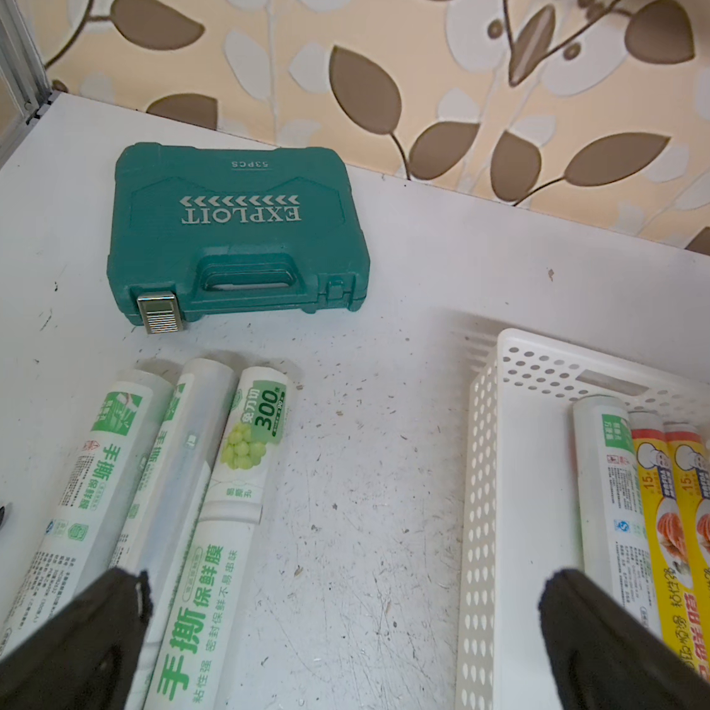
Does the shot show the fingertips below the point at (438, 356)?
Yes.
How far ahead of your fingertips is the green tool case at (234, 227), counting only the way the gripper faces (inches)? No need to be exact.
14 in ahead.
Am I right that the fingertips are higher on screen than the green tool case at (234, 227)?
No.
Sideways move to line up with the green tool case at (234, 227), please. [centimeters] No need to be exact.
About 11 cm to the left.
